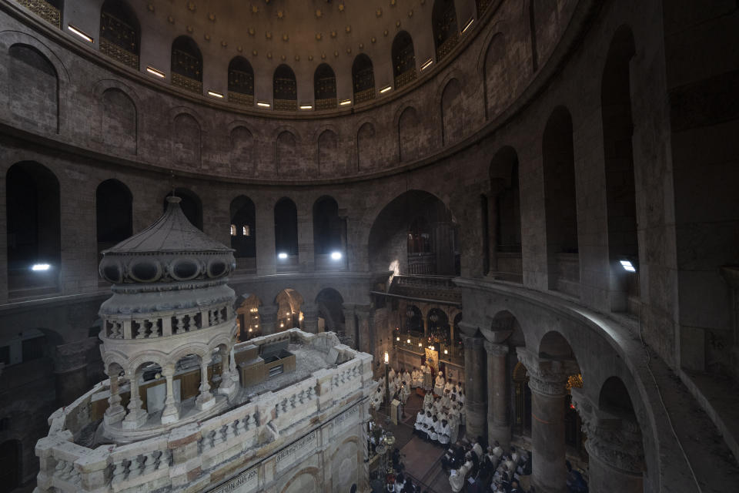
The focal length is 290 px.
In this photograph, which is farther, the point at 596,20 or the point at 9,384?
the point at 9,384

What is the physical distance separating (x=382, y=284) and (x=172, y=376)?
509 inches

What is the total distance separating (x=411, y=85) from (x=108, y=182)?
16.0m

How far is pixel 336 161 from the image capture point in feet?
59.4

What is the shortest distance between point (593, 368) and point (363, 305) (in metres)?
12.8

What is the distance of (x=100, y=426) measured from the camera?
6477 millimetres

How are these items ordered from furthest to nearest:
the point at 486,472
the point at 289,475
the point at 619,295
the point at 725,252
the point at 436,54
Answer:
the point at 436,54, the point at 486,472, the point at 289,475, the point at 619,295, the point at 725,252

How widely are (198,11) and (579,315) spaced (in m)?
21.7

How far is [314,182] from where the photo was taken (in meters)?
17.7

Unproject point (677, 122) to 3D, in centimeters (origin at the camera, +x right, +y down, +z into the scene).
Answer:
(319, -128, 299)

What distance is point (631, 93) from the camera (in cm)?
388

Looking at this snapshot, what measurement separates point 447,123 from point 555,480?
44.7 ft

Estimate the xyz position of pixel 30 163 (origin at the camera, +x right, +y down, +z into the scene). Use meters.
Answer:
(-12.88, -3.14, 11.00)

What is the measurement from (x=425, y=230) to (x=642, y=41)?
24.8 metres

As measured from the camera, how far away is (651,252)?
360cm

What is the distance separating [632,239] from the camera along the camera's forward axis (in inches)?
201

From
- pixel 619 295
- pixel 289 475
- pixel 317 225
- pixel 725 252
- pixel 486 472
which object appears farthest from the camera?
pixel 317 225

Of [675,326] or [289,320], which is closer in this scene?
[675,326]

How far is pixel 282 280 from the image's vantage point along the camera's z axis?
17.7 m

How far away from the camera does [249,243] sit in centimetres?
2095

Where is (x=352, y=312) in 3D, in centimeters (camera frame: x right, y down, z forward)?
(-102, 407, 1789)

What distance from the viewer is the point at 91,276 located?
1218 cm

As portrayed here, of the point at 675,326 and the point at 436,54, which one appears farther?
the point at 436,54
